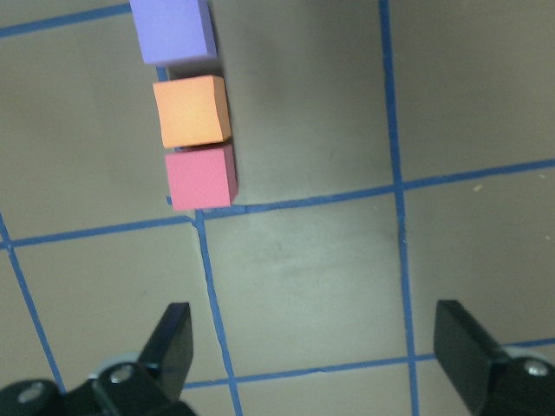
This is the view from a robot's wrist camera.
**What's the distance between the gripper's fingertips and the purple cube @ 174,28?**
30.2 cm.

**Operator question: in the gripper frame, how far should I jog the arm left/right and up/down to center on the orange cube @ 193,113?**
Left: 10.3 cm and up: 7.9 cm.

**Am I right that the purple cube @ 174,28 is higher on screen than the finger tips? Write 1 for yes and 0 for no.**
1.

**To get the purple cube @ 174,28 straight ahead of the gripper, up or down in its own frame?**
Up.

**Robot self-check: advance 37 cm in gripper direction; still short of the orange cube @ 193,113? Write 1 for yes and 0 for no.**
0

